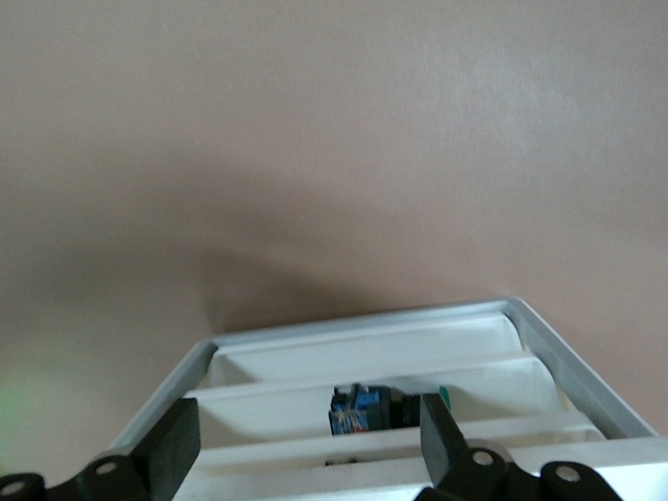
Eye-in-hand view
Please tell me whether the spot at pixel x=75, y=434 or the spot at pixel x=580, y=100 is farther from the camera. spot at pixel x=75, y=434
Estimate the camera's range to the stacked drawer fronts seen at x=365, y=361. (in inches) 13.2
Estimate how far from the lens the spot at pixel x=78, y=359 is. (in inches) 15.9
